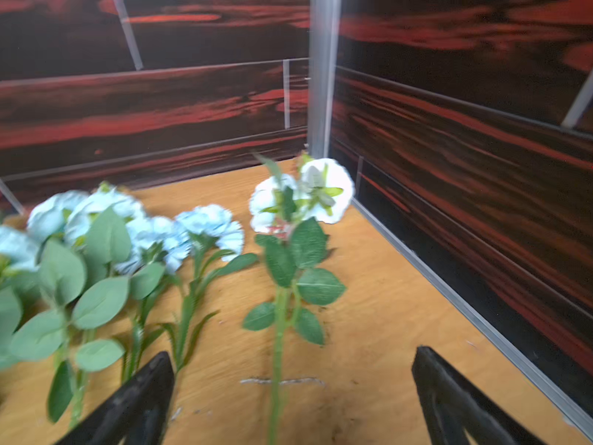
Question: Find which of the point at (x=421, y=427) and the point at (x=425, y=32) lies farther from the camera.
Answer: the point at (x=425, y=32)

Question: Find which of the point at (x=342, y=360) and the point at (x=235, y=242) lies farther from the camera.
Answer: the point at (x=235, y=242)

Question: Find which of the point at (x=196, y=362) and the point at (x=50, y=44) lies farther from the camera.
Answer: the point at (x=50, y=44)

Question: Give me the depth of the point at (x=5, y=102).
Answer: ~30.5 centimeters

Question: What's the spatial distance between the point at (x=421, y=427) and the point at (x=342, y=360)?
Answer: ~6.1 centimeters

